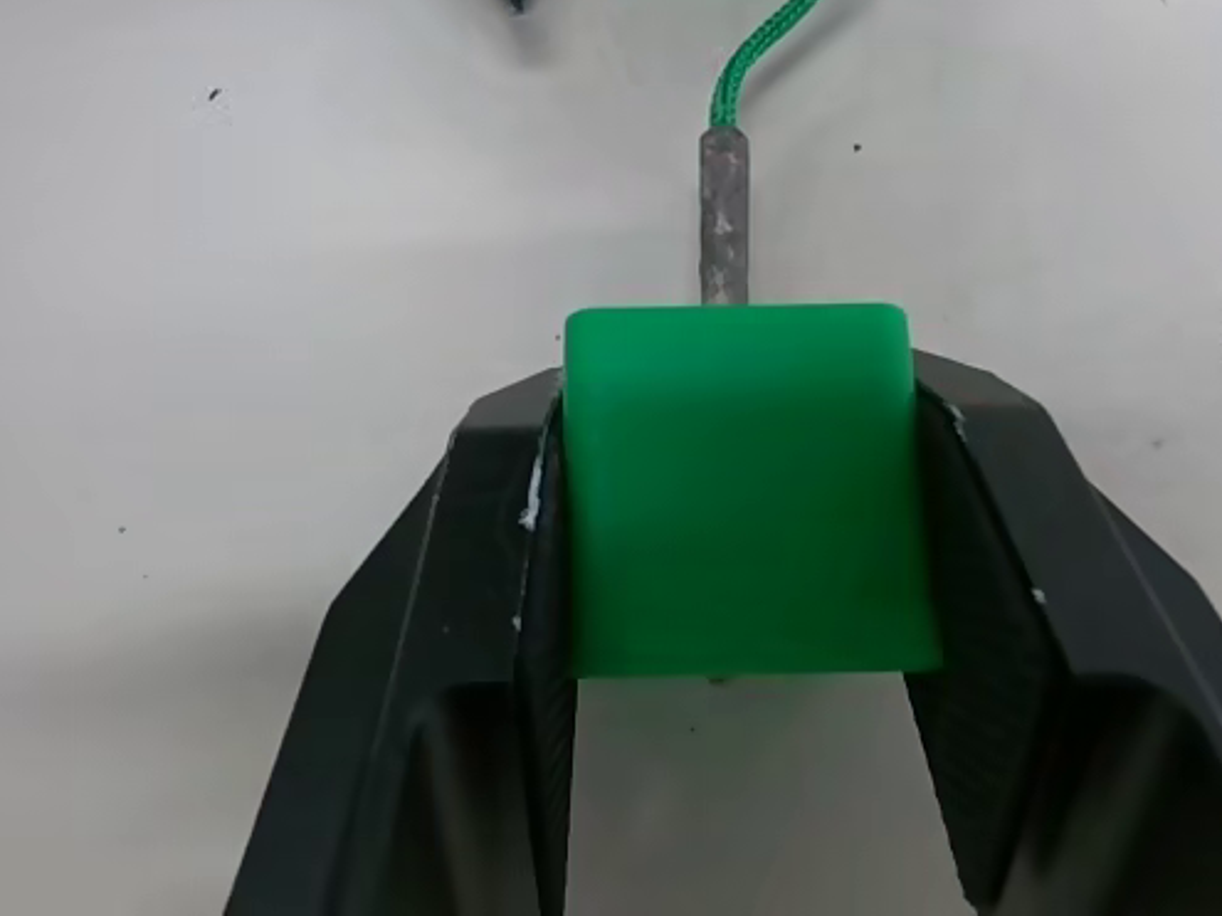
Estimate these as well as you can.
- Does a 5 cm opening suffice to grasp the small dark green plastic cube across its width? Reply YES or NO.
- YES
